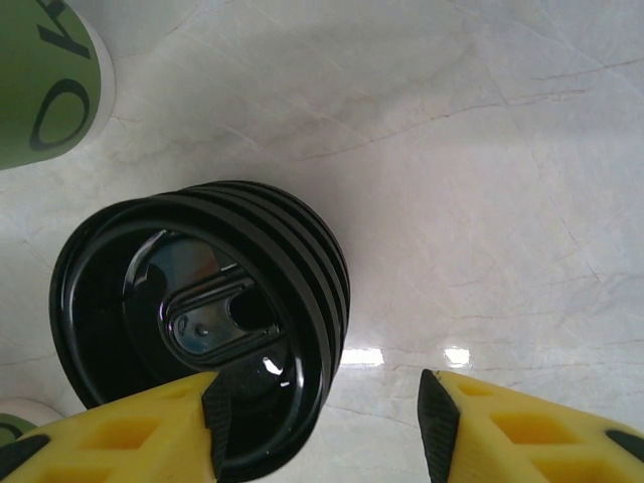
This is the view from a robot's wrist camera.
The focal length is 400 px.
(1) how far behind the top lid near (201, 322), depth-wise, is the spot at pixel (348, 135) (centimeters)? Roughly is fine.
Solution: 3 cm
(2) Say the depth of the spot at pixel (129, 44). In centimeters, please. Roughly is fine.
Solution: 16 cm
(3) Please determine how far apart the top lid near (201, 322) and the spot at pixel (447, 459) are. In centimeters, please. Roughly is fine.
Solution: 8 cm
(4) Which is nearest the camera out of the spot at pixel (471, 392) and the spot at pixel (131, 151)?
Solution: The spot at pixel (471, 392)
(5) Work out how far the spot at pixel (471, 392) is from the spot at pixel (348, 135). In centimeters, please. Roughly is fine.
Solution: 11 cm
(6) Looking at this photo, what's the depth of the spot at pixel (375, 370) (centimeters)? Roughly is fine.
Solution: 19 cm
(7) Is the spot at pixel (358, 463) in front of the spot at pixel (447, 459), as seen from the camera? (yes/no)
Solution: No
